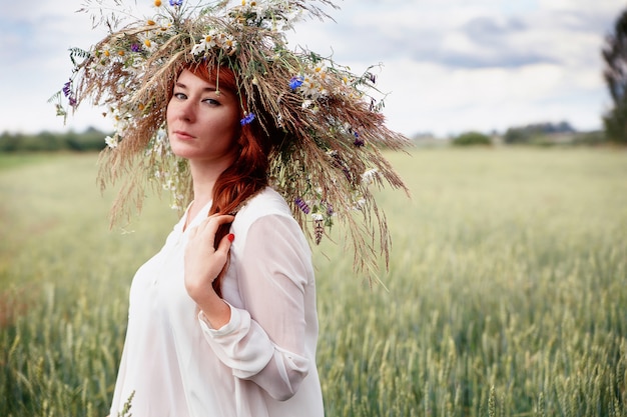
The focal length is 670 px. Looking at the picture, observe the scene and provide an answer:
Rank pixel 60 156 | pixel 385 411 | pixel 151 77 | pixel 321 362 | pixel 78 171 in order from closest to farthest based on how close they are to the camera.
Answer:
1. pixel 151 77
2. pixel 385 411
3. pixel 321 362
4. pixel 78 171
5. pixel 60 156

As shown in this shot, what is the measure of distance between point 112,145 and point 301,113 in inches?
37.9

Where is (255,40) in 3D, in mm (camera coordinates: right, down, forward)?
(-182, -532, 2125)

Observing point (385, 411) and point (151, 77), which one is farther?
point (385, 411)

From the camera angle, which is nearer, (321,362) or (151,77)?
(151,77)

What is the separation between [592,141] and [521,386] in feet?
155

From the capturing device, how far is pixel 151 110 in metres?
2.47

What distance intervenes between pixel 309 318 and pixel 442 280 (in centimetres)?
378

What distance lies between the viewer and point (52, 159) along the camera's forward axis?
41.5 meters

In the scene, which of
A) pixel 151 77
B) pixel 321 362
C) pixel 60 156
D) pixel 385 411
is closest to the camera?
pixel 151 77

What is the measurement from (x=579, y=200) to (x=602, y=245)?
7.13 m

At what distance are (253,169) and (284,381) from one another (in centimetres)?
63

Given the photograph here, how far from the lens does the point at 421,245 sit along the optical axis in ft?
24.8

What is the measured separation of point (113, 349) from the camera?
3936mm

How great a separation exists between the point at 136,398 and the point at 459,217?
9019 mm

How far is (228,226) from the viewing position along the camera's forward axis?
6.26 feet

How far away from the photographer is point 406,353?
392 cm

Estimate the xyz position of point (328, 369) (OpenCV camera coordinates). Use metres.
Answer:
(0.08, 0.88, 3.67)

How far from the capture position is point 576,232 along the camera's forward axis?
28.0ft

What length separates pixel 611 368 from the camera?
3.40 metres

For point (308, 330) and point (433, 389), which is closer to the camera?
point (308, 330)

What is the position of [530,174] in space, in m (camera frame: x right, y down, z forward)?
(7.35, -1.15, 22.78)

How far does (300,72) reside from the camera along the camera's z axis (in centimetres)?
201
